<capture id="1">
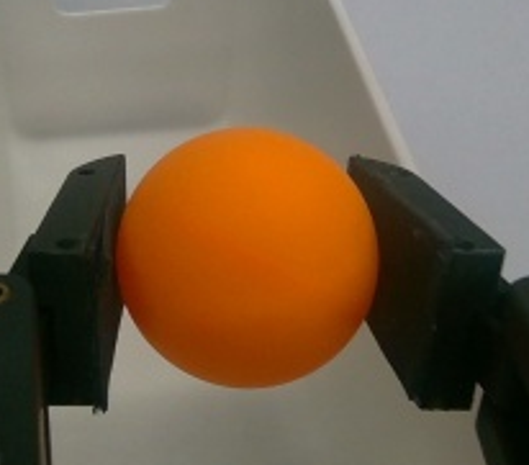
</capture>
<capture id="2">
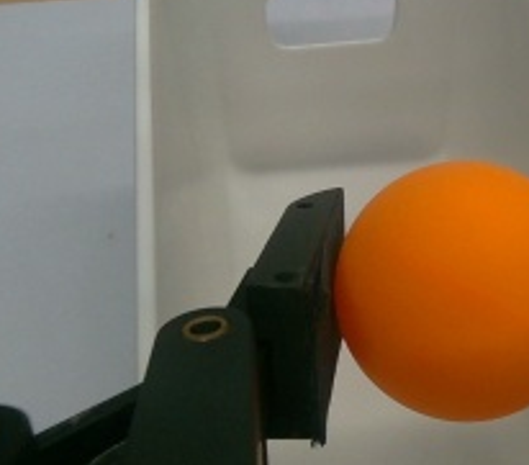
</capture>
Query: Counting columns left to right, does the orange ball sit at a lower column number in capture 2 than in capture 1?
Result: no
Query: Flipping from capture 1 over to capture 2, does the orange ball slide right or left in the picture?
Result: right
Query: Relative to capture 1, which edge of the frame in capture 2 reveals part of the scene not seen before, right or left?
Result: left
